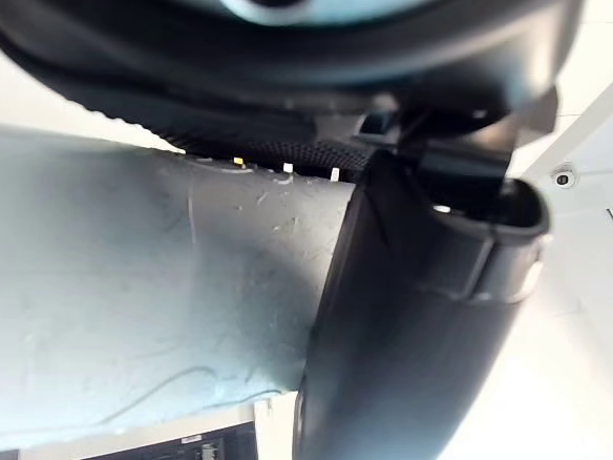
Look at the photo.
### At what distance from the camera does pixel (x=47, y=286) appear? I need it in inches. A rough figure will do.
Pixel (x=47, y=286) sits 3 in from the camera.

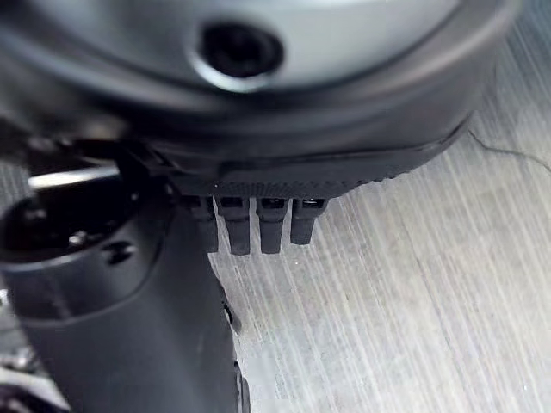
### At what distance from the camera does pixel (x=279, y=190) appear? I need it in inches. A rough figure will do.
Pixel (x=279, y=190) sits 3 in from the camera.

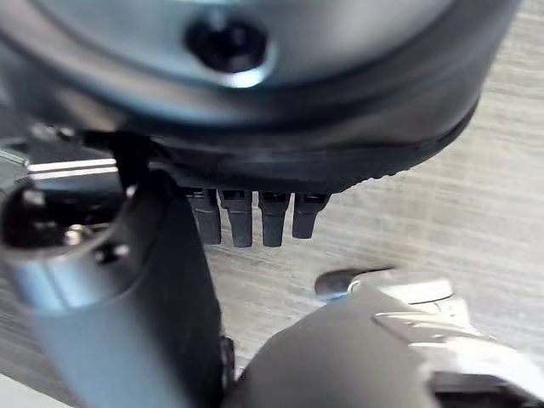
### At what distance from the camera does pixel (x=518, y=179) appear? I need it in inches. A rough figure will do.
Pixel (x=518, y=179) sits 21 in from the camera.

